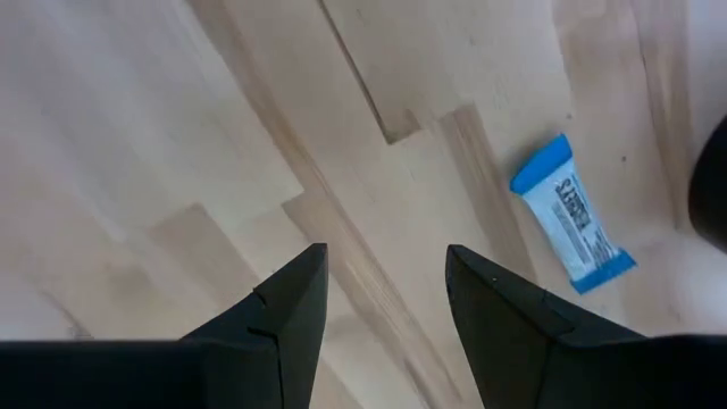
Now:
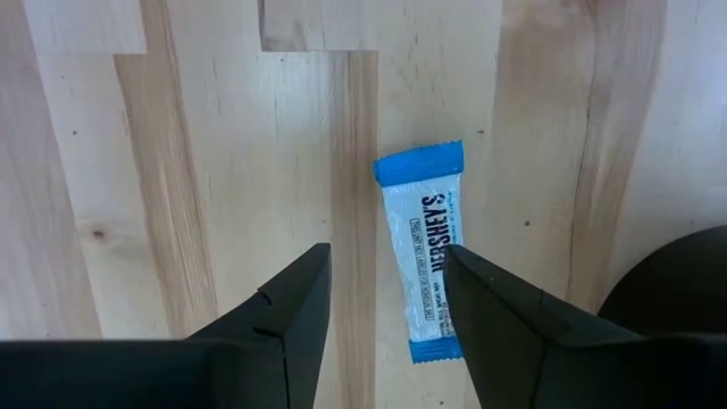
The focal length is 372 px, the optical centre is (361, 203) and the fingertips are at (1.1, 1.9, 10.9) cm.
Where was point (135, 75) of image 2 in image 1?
[302, 210]
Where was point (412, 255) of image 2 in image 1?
[561, 228]
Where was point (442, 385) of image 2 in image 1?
[601, 298]
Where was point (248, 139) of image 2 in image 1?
[401, 209]
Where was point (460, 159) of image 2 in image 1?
[568, 148]
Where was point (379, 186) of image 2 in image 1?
[518, 195]
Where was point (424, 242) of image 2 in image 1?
[567, 216]
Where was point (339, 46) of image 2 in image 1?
[443, 111]
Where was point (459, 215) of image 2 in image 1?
[582, 184]
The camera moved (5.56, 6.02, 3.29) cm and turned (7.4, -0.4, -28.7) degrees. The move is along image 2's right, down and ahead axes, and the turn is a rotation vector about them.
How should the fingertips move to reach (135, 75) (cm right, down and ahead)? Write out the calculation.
Match in image 1: (302, 210)
Lens distortion: small
Without the rotation = (302, 210) rotated by (-7.4, 0.4, 28.7) degrees = (296, 228)
Parallax in x = 296 - 135 = 161 px
Pixels from centre = 296 - 361 = -65 px
Depth = (focal length * move right - pixels from centre * move ahead) / parallax = (372 * 5.56 - (-65) * 3.29) / 161 = (2068.32 - (-213.85)) / 161 = 2282.17 / 161 = 14.2 cm
Right of the camera = (x - centre x) * depth / focal length = (135 - 361) * 14.2 / 372 = -8.6 cm
Down from the camera = (y - centre y) * depth / focal length = (75 - 203) * 14.2 / 372 = -4.9 cm
Offset = (right, down, depth) - fingertips = (-8.6, -4.9, 14.2) - (1.1, 1.9, 10.9) = (-9.7, -6.8, 3.3) cm
Is that point where the fingertips would close? no
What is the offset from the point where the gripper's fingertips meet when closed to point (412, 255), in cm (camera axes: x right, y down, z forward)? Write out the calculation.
Match in image 1: (561, 228)
Lens distortion: small
Without the rotation = (561, 228) rotated by (-7.4, 0.4, 28.7) degrees = (521, 373)
Parallax in y = 373 - 255 = 118 px
Pixels from centre = 373 - 203 = 170 px
Depth = (focal length * move down - pixels from centre * move ahead) / parallax = (372 * 6.02 - 170 * 3.29) / 118 = (2239.44 - 559.3) / 118 = 1680.14 / 118 = 14.2 cm
Right of the camera = (x - centre x) * depth / focal length = (412 - 361) * 14.2 / 372 = 1.9 cm
Down from the camera = (y - centre y) * depth / focal length = (255 - 203) * 14.2 / 372 = 2.0 cm
Offset = (right, down, depth) - fingertips = (1.9, 2.0, 14.2) - (1.1, 1.9, 10.9) = (0.8, 0.1, 3.3) cm
Is that point where the fingertips would close? no
